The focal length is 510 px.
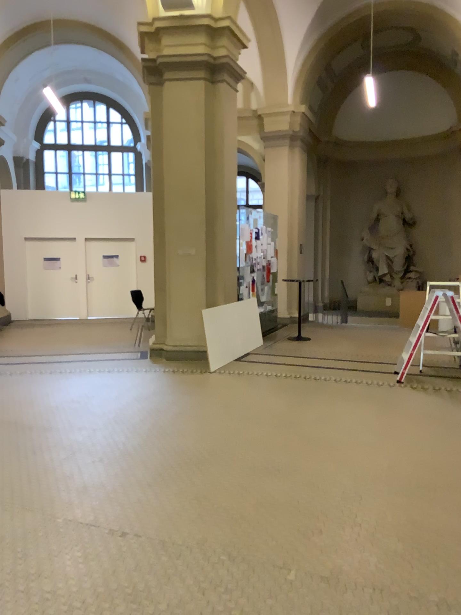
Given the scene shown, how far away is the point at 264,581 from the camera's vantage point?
2369mm

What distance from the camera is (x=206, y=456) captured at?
381 cm

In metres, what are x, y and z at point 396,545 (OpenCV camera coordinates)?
(0.86, 1.25, 2.65)

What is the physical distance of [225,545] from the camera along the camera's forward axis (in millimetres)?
2646

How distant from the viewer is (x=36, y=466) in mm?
3639

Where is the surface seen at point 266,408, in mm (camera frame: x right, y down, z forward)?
(343, 1004, 4961)

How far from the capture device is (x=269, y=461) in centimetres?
372

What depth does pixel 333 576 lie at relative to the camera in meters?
2.40

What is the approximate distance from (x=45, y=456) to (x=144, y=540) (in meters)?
1.45

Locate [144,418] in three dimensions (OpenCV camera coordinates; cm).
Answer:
(-80, 103, 466)

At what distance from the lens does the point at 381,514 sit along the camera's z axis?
2961 mm

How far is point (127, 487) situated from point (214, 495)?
0.58 meters

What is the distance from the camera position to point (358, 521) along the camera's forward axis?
2883mm

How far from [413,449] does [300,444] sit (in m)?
0.87

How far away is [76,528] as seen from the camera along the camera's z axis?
2.81m
